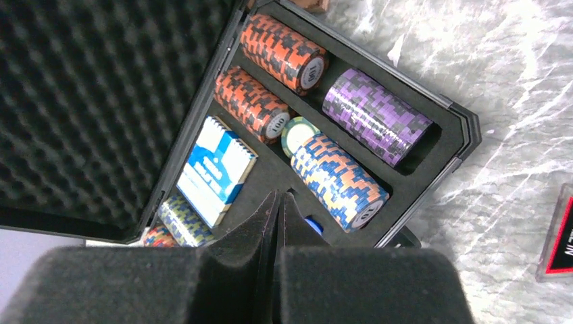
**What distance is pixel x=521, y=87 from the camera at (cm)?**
20.4 cm.

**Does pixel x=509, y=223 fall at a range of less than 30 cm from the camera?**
Yes.

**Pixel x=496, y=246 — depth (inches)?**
8.6 in.

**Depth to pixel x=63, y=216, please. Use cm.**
33.7 cm.

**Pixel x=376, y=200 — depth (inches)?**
7.7 in.

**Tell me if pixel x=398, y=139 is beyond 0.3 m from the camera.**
No.

